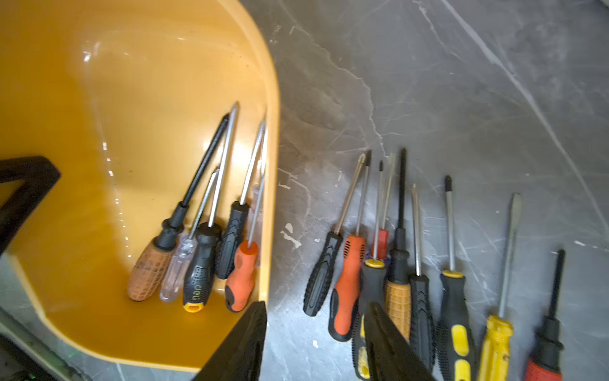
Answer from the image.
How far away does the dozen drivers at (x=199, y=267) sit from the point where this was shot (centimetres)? 18.8 cm
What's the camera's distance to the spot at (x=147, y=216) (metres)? 0.200 m
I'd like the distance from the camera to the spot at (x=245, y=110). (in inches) 6.7 in
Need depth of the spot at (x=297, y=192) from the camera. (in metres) 0.212 m
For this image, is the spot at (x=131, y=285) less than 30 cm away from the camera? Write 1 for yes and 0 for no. 1
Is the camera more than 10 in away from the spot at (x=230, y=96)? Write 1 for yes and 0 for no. 0
